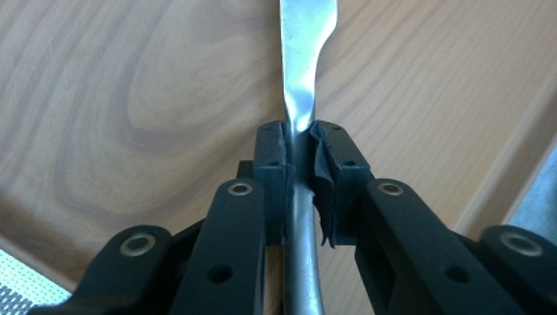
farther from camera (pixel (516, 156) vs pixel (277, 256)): Pixel (516, 156)
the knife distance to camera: 101mm
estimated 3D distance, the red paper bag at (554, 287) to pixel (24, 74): Not found
